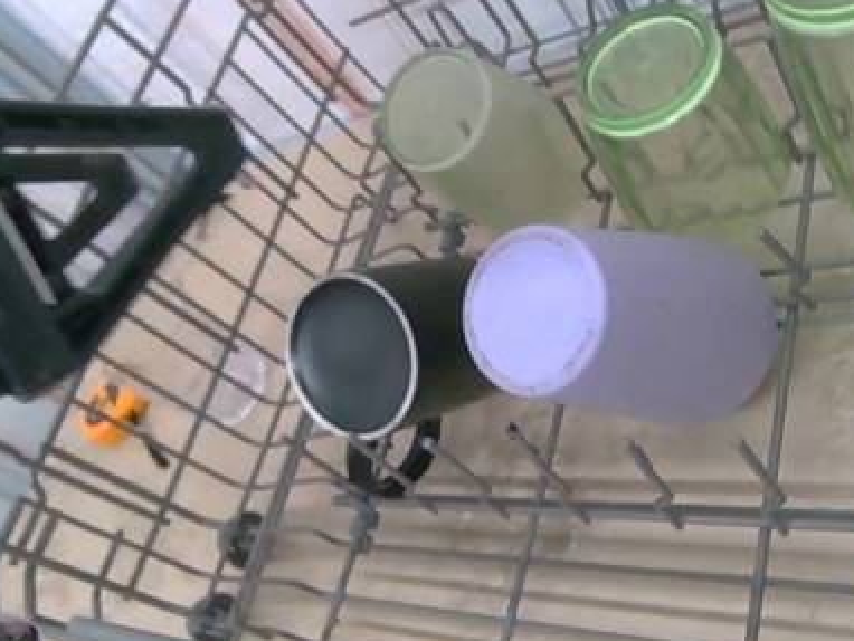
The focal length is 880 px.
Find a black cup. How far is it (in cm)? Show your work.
Position in the image: (378, 358)
Opposite edges: (373, 269), (398, 428)
Size in pixels = √((398 - 373)² + (428 - 269)²) = 161 px
Real size ≈ 7.3 cm
Distance from the camera = focal length · real size / size in pixels = 880 · 7.3 / 161 = 39.9 cm
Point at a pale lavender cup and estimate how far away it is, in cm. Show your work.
Position in the image: (613, 320)
Opposite edges: (608, 412), (631, 233)
Size in pixels = √((631 - 608)² + (412 - 233)²) = 180 px
Real size ≈ 6.6 cm
Distance from the camera = focal length · real size / size in pixels = 880 · 6.6 / 180 = 32.3 cm
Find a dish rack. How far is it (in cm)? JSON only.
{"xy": [658, 615], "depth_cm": 38.8}
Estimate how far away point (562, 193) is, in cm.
46.0
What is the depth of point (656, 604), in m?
0.391
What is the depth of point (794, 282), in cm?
39.4
